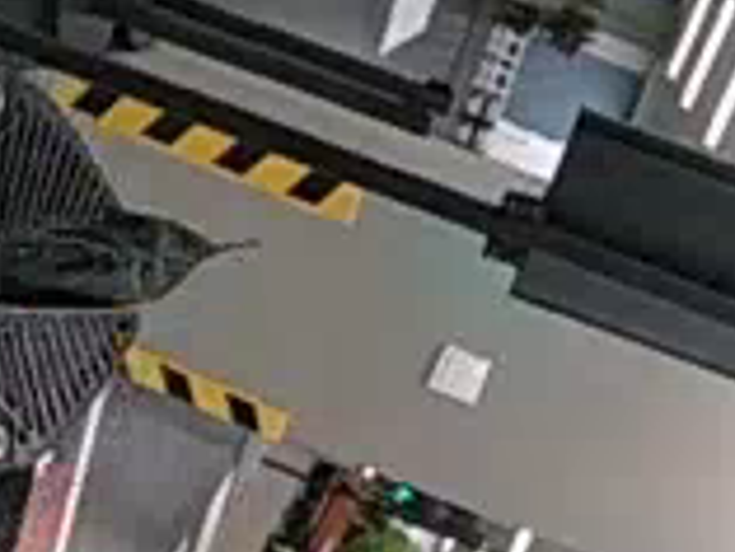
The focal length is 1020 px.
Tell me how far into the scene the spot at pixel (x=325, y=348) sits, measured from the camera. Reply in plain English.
In camera coordinates, the spot at pixel (x=325, y=348) has a depth of 2.46m.
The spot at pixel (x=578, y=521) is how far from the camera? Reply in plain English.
The spot at pixel (x=578, y=521) is at a depth of 2.44m.
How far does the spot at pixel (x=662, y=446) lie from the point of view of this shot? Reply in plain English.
Along the camera's viewing axis, the spot at pixel (x=662, y=446) is 2.35m out.
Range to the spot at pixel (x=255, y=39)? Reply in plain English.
The camera is separated from the spot at pixel (x=255, y=39) by 2.67m.
